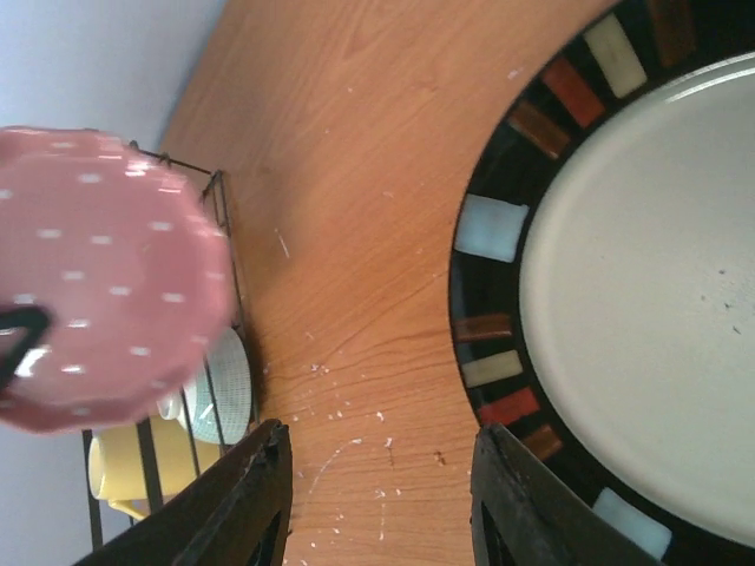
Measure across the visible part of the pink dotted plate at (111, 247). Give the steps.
Actual size: about 18.3 cm
Opposite edges: (115, 138), (115, 422)
Size in the image = 422 - 138 = 284 px
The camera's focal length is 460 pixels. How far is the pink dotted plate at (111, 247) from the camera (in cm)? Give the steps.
Distance = focal length * actual size / size in the image = 460 * 18.3 / 284 = 29.6 cm
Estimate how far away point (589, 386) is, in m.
0.191
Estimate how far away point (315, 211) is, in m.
0.356
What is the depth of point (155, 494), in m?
0.315
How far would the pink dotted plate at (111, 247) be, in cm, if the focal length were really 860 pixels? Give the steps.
Distance = focal length * actual size / size in the image = 860 * 18.3 / 284 = 55.4 cm
